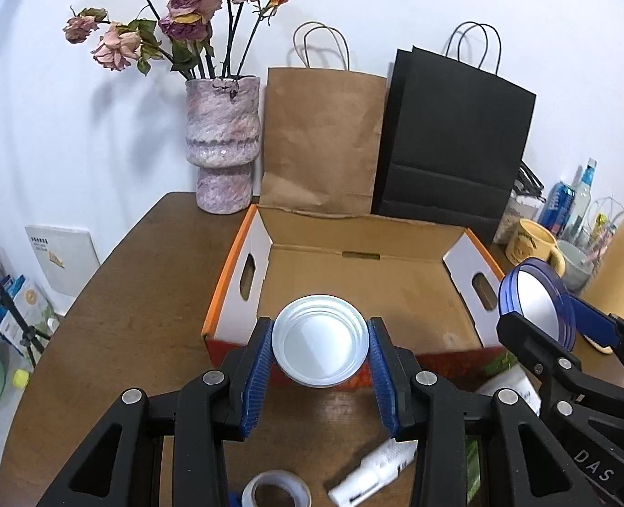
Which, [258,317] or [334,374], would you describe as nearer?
[334,374]

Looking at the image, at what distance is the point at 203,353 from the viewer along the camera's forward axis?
26.1cm

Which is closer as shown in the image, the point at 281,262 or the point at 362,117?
the point at 281,262

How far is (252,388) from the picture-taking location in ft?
0.244

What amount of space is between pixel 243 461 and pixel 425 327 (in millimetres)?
250

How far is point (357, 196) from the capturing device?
0.490 metres

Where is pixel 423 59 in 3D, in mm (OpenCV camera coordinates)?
(166, -291, 327)

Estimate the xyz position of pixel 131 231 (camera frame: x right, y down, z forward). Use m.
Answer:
(-0.315, -0.038, 0.420)

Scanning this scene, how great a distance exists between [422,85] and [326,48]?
0.617ft

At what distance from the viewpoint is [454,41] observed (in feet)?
1.208

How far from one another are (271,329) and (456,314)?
312 mm

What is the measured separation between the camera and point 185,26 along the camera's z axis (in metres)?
0.233

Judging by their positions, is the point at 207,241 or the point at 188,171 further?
the point at 188,171

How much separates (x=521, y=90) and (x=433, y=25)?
197 mm

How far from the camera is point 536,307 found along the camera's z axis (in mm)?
132

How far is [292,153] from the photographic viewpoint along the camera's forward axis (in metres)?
0.470

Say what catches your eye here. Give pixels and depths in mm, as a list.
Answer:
- white lid [320, 347]: 109 mm
- small white bottle [374, 471]: 160 mm
- tabletop [139, 290]: 317 mm
- cardboard box [358, 281]: 376 mm

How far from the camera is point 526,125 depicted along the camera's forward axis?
1.149ft
